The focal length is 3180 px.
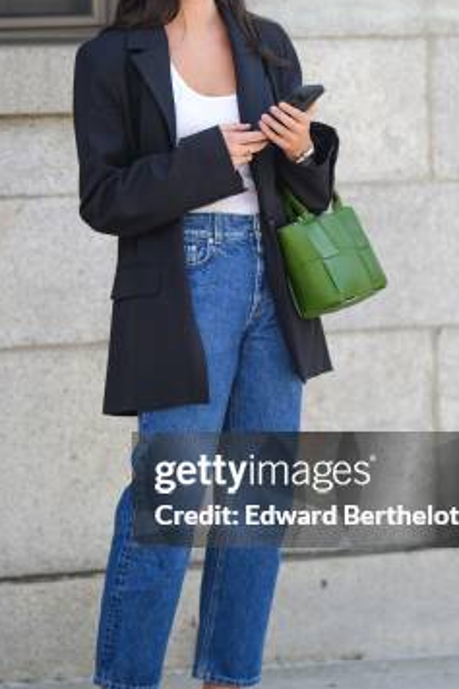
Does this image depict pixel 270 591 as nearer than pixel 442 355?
Yes

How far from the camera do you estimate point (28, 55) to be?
8.55 meters

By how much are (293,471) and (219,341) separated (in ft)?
1.65

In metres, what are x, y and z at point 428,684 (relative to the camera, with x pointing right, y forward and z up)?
(0.54, 8.64, -0.92)

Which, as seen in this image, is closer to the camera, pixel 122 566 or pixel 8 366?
pixel 122 566

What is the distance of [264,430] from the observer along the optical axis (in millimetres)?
7221

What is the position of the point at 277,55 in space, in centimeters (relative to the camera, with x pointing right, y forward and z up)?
(11, 730, 67)

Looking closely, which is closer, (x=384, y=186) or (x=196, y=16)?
(x=196, y=16)

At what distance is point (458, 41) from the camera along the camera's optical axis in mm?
9072

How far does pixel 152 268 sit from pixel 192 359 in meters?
0.23

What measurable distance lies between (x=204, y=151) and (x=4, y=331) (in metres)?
1.93

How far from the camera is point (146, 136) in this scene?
7.05 m

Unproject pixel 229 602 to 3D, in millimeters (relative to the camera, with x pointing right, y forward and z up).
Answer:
(0, 7347, -597)

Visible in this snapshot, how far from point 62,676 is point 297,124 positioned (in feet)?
7.93

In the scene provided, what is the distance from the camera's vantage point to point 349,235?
7.04 m

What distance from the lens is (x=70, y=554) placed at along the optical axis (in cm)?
878

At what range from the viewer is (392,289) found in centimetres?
904

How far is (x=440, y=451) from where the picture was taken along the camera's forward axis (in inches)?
362

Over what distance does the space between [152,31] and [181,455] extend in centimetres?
95

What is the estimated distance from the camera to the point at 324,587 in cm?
901

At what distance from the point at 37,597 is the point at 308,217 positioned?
81.1 inches
